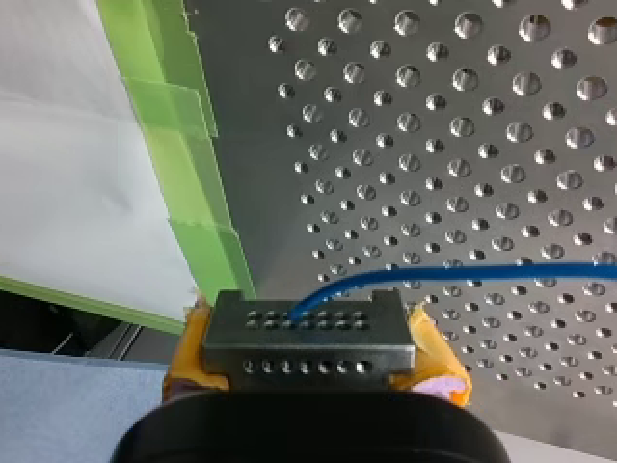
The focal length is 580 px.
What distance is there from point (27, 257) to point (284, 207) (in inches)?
10.42

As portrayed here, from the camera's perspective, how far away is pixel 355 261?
30.7cm

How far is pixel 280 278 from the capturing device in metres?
0.34

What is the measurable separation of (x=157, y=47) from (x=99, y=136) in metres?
0.08

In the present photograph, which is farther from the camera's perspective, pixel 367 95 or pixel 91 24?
pixel 91 24

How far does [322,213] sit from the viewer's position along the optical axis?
11.25 inches

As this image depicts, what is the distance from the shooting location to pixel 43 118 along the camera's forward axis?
0.32 m

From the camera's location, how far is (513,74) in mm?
200

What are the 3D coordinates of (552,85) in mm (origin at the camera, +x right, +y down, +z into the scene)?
(82, -49, 198)

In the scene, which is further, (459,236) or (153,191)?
(153,191)

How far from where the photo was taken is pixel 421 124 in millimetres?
227

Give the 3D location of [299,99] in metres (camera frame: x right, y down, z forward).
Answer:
(-0.004, -0.054, 0.239)

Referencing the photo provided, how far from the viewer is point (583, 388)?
31.4 centimetres

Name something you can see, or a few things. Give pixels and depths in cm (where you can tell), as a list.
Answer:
- blue cable (504, 274)
- tabletop (484, 116): 21.6 cm

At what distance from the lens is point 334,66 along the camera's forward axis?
0.22 meters

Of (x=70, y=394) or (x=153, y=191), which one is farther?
(x=70, y=394)

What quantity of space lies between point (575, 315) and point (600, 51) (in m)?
0.14

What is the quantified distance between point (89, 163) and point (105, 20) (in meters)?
0.10
